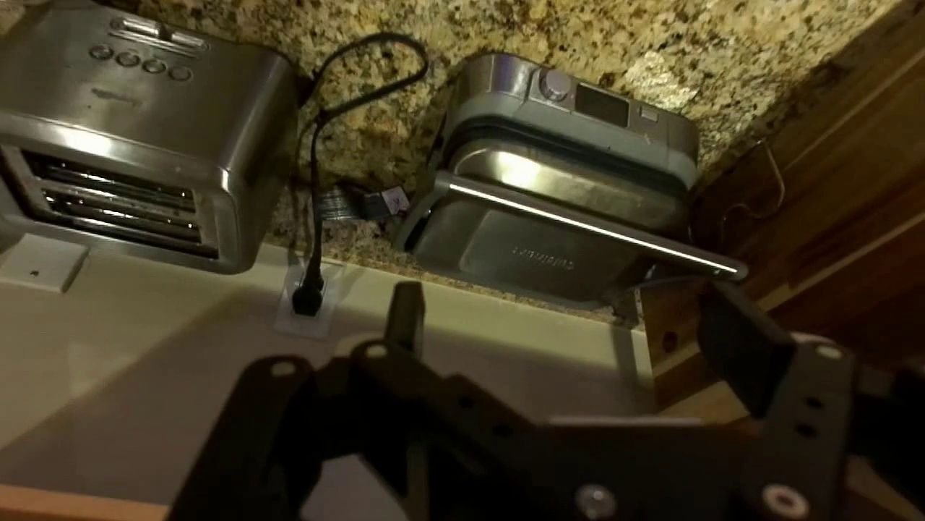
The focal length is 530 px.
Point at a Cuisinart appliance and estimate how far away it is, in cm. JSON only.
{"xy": [547, 218], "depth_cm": 49.5}
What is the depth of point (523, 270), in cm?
65.4
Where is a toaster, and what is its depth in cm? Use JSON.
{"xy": [149, 107], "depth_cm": 48.8}
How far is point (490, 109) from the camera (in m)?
0.549
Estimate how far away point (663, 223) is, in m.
0.587
